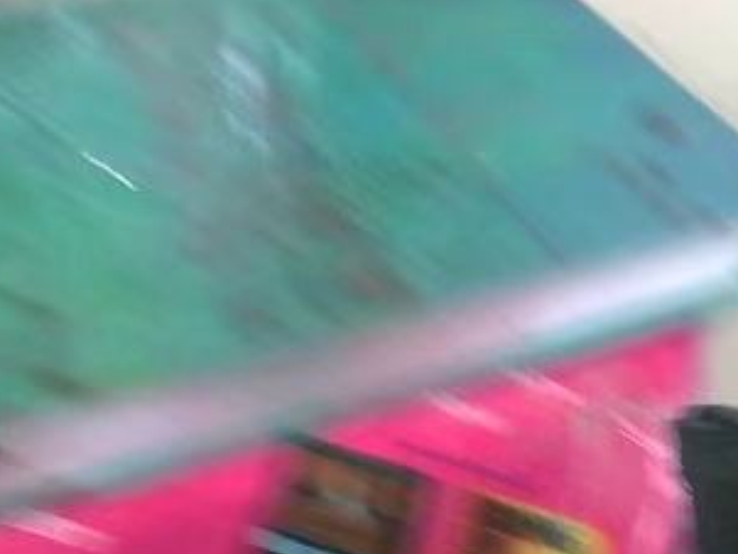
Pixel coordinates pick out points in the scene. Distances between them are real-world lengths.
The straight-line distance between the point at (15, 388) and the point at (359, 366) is 70 millimetres.
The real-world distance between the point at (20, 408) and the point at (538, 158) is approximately 143 millimetres.
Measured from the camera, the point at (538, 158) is 253 millimetres away.
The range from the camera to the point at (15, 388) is 176 millimetres.
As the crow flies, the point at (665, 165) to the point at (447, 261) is 71 millimetres.
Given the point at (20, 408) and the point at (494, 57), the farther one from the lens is the point at (494, 57).
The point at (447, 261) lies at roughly 221 millimetres from the camera.
